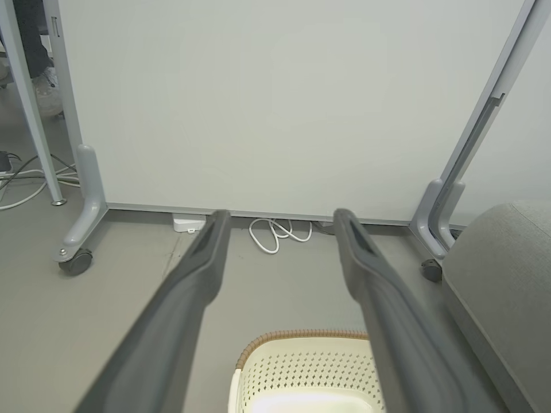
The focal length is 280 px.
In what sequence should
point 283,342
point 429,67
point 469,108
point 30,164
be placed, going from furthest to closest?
point 30,164 → point 469,108 → point 429,67 → point 283,342

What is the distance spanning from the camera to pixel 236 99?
64.3 centimetres

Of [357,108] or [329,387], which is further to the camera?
[357,108]

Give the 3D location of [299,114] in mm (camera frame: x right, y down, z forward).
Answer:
(61, -224, 671)

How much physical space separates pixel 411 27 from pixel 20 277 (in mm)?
1041

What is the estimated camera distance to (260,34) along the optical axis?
1.870ft

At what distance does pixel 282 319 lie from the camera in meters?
0.637

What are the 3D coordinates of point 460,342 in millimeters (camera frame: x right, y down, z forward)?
(430, 317, 621)

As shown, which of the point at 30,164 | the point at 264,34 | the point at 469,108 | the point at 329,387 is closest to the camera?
the point at 329,387

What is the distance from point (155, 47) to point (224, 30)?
0.147 meters

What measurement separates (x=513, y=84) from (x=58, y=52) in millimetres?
1052

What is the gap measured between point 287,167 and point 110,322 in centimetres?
53.2

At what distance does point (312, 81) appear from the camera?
0.628 meters

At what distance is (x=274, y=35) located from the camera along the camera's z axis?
1.877 ft

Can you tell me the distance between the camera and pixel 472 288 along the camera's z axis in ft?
1.812

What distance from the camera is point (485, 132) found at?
72.2 cm

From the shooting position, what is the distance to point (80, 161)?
0.695 metres

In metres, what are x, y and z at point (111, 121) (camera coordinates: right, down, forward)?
(-0.380, -0.199, 0.657)

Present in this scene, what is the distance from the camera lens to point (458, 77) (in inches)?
25.03

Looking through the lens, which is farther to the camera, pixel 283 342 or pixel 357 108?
pixel 357 108

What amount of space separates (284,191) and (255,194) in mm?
84

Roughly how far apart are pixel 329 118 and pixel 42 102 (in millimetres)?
1374
